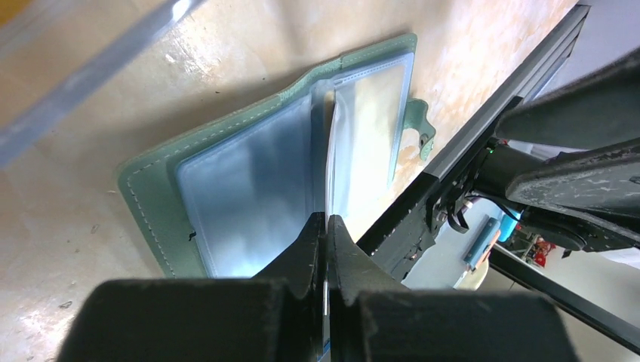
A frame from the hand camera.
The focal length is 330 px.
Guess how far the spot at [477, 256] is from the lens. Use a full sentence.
The spot at [477, 256] is at a depth of 25.9 in.
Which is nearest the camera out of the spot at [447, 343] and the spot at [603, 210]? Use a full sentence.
Between the spot at [603, 210] and the spot at [447, 343], the nearer to the camera turns out to be the spot at [447, 343].
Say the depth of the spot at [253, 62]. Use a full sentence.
From the viewpoint of this photo, the spot at [253, 62] is 4.5 in away.
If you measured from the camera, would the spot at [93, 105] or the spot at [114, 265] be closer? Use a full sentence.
For the spot at [93, 105] versus the spot at [114, 265], closer to the camera is the spot at [93, 105].
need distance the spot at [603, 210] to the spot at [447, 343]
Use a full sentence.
The distance from the spot at [603, 210] to the spot at [447, 343] is 5.3 in.
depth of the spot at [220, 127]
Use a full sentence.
The depth of the spot at [220, 127] is 4.6 in.
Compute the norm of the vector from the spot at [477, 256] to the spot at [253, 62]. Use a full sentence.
The straight-line distance between the spot at [477, 256] and the spot at [253, 62] is 26.2 in.
